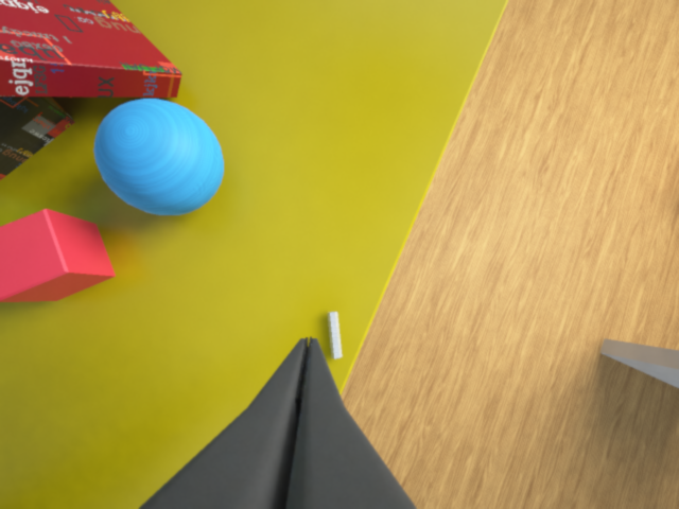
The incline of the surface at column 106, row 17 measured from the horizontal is 44°.
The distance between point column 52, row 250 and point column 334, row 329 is 17cm.
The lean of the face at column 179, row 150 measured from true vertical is 51°.
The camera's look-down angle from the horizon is 82°.
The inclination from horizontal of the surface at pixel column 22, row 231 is 0°.
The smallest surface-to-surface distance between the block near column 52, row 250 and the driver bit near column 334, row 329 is 15cm.
